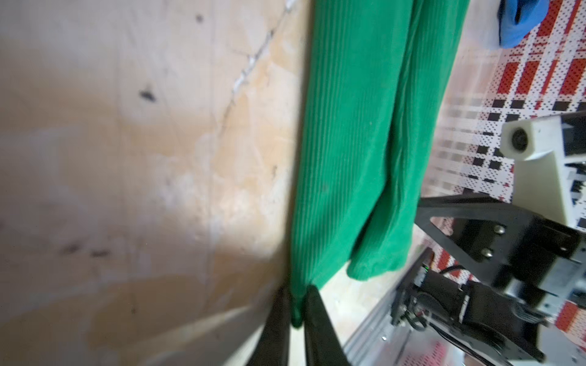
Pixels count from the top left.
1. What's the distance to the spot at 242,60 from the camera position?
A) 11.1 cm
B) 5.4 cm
B
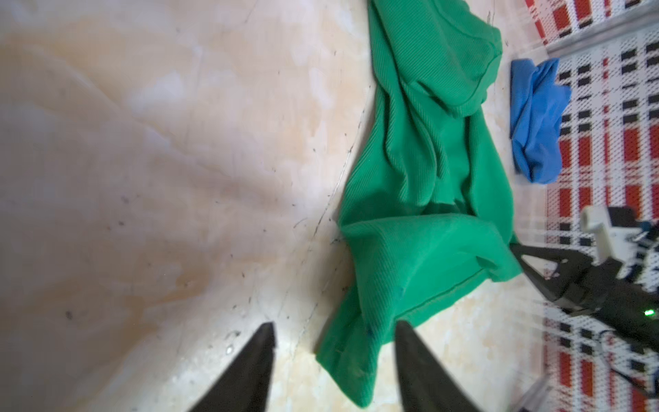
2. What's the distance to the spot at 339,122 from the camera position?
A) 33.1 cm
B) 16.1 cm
B
